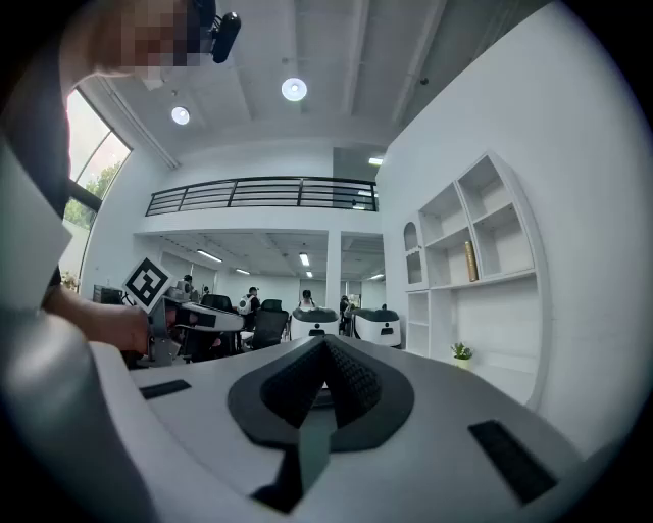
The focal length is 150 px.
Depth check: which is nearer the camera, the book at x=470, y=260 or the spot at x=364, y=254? That's the book at x=470, y=260.
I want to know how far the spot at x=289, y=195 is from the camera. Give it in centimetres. The depth is 302.4 centimetres.
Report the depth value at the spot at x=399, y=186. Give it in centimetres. I'd estimate 202.7 centimetres.
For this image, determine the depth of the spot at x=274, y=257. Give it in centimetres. The spot at x=274, y=257 sits about 470.0 centimetres away.
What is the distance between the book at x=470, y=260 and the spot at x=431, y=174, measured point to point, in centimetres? Somewhere around 114.3 centimetres.
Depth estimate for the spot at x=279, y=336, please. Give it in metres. It's roughly 1.824 metres from the lens.
